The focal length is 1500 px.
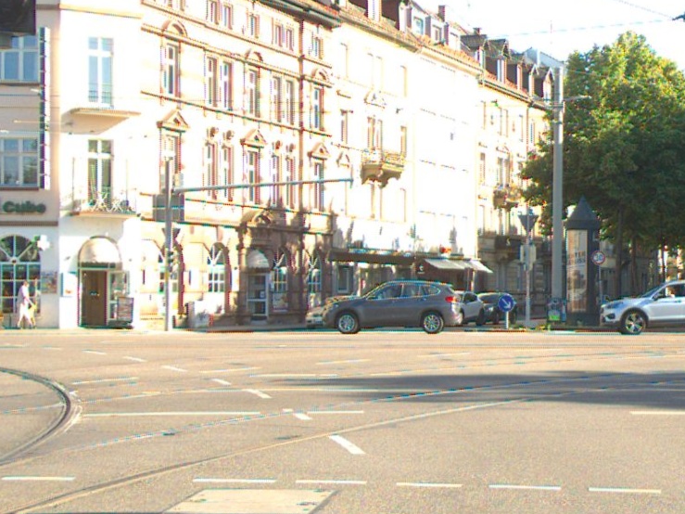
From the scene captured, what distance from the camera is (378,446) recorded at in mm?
13026

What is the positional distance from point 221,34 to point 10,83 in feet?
35.5

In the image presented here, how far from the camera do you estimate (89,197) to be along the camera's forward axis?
59.8 metres

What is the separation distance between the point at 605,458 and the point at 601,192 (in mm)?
58373

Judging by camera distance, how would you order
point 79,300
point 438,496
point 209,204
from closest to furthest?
point 438,496, point 79,300, point 209,204

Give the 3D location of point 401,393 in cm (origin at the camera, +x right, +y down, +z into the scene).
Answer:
(74, 164, 1886)

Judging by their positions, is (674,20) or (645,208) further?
(645,208)

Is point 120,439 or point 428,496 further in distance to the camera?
point 120,439

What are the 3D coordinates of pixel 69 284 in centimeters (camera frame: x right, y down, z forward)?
(-1028, 101, 5921)

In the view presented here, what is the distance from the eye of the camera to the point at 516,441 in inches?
533

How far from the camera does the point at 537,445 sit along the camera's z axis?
43.2ft

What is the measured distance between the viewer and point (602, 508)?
978cm

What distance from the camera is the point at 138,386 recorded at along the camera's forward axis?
21.0 meters

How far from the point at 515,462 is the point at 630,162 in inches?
2179

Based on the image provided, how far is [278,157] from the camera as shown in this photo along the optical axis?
239ft

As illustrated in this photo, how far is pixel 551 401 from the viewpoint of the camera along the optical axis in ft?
58.3

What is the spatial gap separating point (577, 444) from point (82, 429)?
488 cm

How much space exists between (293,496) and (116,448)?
339cm

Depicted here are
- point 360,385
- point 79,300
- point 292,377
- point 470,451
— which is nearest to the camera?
point 470,451

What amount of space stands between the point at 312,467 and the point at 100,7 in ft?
165

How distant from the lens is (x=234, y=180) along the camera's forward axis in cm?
6845

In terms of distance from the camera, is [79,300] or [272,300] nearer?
[79,300]

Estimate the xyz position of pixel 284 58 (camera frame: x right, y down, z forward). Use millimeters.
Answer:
(-2711, -9037, 73095)
